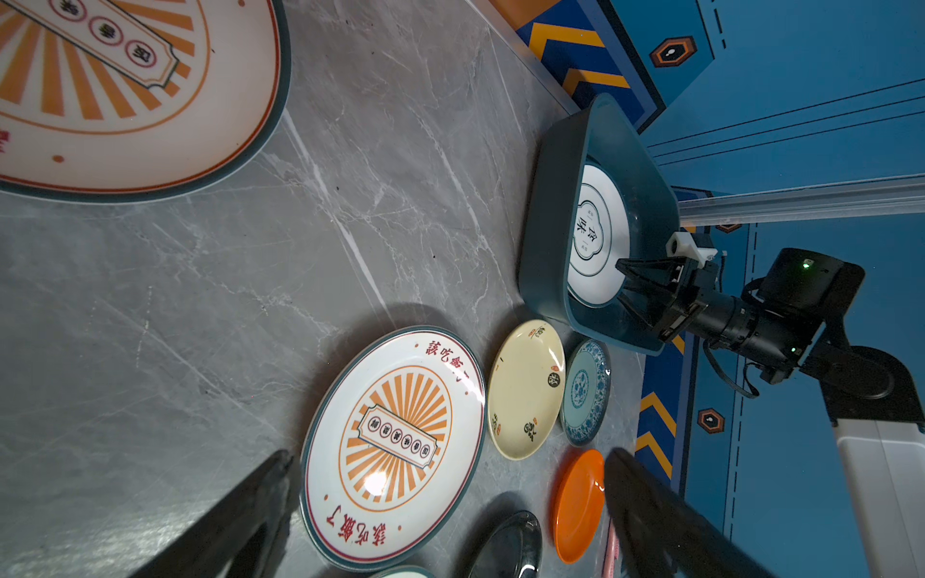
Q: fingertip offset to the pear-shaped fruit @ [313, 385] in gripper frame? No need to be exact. Can't see any pear-shaped fruit
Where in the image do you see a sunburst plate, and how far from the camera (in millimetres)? [125, 100], 160 millimeters
